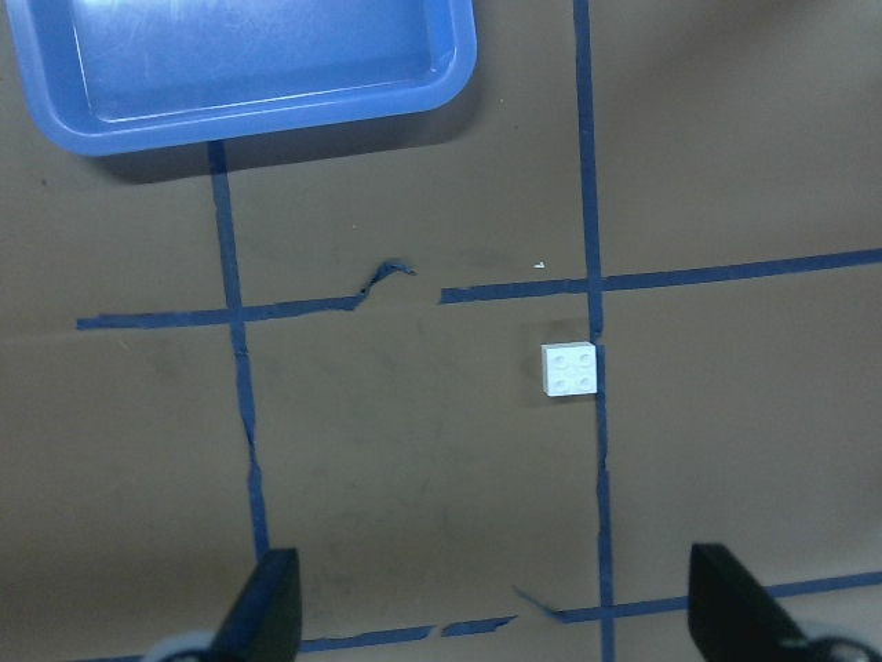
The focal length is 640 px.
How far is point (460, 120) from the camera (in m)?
0.413
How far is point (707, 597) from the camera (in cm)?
13.5
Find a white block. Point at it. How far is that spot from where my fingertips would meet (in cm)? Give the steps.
Where the fingertips would meet: at (491, 561), depth ≈ 16.0 cm
White block: at (568, 362), depth ≈ 41.6 cm
Forward = object depth − fingertip depth = 41.6 − 16.0 = 25.6 cm
Right of the fingertips ≈ 6.9 cm
Down from the fingertips ≈ -3.8 cm
Distance = √(forward² + right² + down²) = √(25.6² + 6.9² + (-3.8)²) = 26.8 cm
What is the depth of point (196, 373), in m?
0.423
